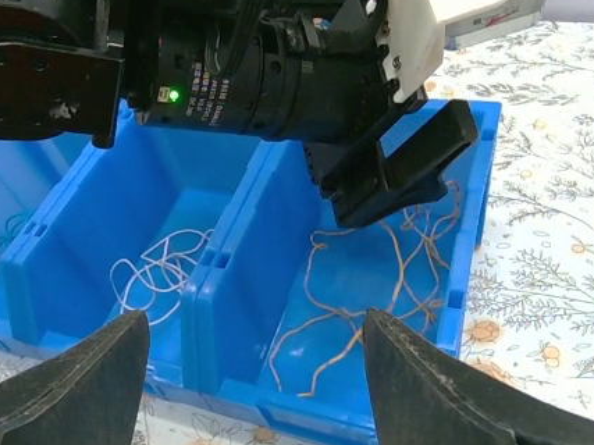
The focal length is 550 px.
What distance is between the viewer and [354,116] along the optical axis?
27.6 centimetres

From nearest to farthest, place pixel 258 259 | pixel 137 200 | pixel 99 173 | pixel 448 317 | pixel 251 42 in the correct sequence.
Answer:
pixel 251 42 < pixel 448 317 < pixel 258 259 < pixel 99 173 < pixel 137 200

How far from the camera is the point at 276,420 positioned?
0.338 m

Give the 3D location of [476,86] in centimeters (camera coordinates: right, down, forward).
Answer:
(18.6, -14.1, 59.1)

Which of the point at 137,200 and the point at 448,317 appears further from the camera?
the point at 137,200

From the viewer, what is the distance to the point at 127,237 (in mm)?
478

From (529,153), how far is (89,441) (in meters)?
0.496

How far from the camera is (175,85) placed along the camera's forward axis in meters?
0.231

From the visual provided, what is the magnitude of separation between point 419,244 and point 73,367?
38.9cm

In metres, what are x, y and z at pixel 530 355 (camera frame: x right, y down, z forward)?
(0.161, 0.092, 0.384)

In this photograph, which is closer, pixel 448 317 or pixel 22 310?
pixel 448 317

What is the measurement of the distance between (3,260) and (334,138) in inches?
10.01

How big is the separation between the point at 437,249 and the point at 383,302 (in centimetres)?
6.5

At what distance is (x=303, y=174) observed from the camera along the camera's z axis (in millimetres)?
442

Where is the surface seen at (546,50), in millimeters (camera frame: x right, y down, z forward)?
(266, -183, 612)

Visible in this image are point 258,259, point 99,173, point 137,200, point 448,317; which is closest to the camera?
point 448,317

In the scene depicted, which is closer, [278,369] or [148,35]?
[148,35]

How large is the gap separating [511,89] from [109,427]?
0.564 meters

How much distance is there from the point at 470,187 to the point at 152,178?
0.952 feet

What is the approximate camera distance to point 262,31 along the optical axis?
9.88 inches

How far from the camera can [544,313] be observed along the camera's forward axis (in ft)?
1.323

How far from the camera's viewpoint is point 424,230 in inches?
18.25

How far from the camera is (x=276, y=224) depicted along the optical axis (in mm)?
401
